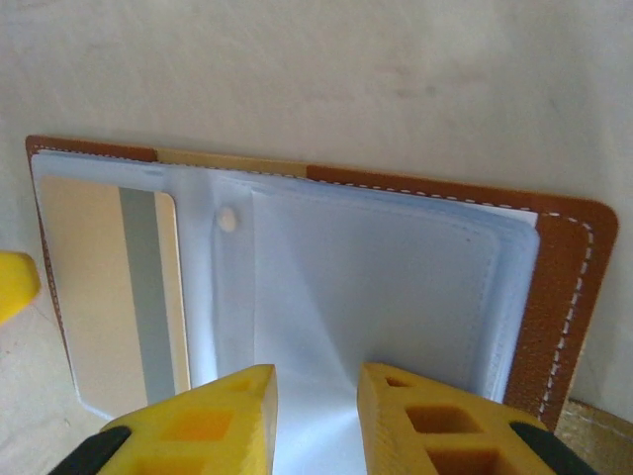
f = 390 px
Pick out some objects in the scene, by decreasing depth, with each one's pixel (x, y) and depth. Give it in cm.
- beige plastic card: [113, 249], 12.3 cm
- brown leather wallet: [578, 236], 6.9 cm

